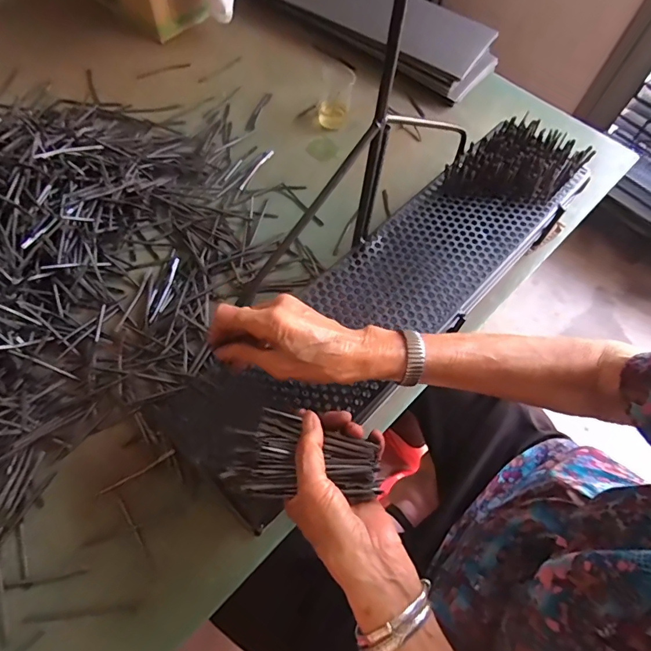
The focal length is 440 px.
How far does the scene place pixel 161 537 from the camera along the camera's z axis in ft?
1.463

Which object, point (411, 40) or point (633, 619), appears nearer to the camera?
point (633, 619)

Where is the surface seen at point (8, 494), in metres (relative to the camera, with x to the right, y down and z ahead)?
(-0.319, 0.170, 0.440)

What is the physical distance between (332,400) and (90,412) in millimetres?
270

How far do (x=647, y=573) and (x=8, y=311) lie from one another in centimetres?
59.7

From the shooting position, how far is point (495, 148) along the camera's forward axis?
1.839 ft

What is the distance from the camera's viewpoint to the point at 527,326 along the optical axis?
1327 mm

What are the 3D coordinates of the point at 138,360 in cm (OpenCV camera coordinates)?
(-21.9, 4.0, 51.2)

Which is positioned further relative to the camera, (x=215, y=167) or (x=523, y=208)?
(x=215, y=167)

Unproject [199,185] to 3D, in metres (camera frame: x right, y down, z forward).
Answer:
(-0.185, -0.206, 0.643)

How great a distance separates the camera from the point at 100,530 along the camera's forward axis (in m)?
0.442

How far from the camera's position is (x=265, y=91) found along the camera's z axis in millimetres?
784

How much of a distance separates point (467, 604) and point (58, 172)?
0.664 m

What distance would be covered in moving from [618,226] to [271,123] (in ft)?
3.854

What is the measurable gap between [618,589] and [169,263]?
550 mm

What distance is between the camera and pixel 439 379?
15.36 inches

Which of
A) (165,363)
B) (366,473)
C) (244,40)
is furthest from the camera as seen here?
(244,40)

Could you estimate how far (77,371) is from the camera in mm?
507

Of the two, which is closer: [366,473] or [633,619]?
[633,619]

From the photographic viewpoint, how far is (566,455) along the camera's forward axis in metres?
0.494

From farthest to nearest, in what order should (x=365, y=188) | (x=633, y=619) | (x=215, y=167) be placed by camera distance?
(x=215, y=167) → (x=365, y=188) → (x=633, y=619)

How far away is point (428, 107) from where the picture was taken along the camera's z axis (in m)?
0.782

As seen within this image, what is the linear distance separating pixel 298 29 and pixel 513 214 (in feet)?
1.971
